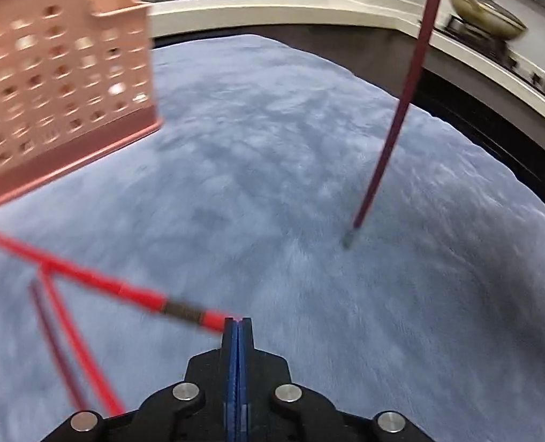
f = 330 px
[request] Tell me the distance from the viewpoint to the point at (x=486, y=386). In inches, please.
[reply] 5.2in
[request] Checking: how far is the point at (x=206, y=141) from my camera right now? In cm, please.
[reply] 23.2cm
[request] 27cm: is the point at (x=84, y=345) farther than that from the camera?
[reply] Nope
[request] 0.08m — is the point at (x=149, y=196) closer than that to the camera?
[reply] Nope
